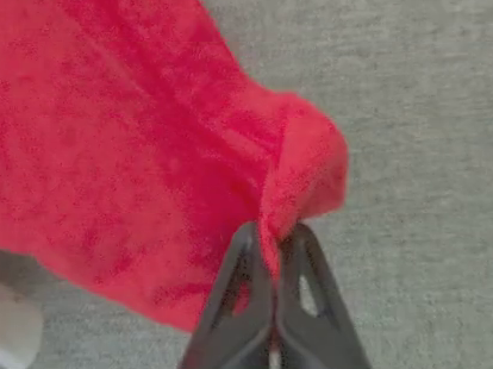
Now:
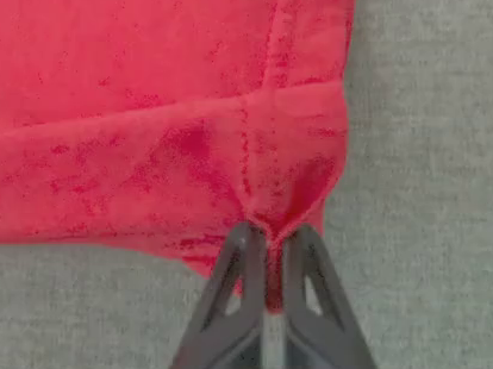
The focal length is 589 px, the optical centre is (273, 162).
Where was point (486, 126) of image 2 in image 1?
out of view
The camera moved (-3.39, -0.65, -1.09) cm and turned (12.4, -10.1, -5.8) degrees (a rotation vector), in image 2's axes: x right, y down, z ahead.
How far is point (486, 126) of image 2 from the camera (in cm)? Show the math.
Match in image 1: out of view, so can't triangulate
Depth ≈ 13.9 cm
